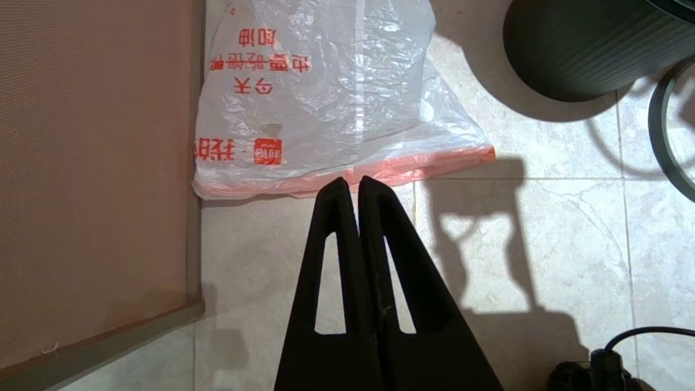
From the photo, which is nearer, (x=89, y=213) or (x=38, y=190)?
(x=38, y=190)

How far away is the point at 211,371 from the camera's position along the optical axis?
61.6cm

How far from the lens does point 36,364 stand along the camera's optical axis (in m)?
0.247

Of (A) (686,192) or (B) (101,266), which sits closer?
(B) (101,266)

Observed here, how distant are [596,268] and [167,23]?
25.60 inches

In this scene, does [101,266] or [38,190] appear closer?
[38,190]

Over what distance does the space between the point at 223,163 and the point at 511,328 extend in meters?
0.452

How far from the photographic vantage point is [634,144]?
0.721 metres

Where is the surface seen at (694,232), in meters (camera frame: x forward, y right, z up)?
(0.709, 0.495, -0.054)

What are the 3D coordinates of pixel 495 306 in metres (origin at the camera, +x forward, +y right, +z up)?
(0.668, 0.205, -0.156)

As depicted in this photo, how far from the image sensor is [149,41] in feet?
1.496

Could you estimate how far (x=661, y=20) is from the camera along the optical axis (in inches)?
18.35

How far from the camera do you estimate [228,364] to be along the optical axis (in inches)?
24.40

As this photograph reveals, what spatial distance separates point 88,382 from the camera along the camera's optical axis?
0.598m

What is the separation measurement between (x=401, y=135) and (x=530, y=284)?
0.280 metres

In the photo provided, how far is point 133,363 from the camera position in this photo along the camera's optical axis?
0.607 meters

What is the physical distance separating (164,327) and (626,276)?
625 millimetres
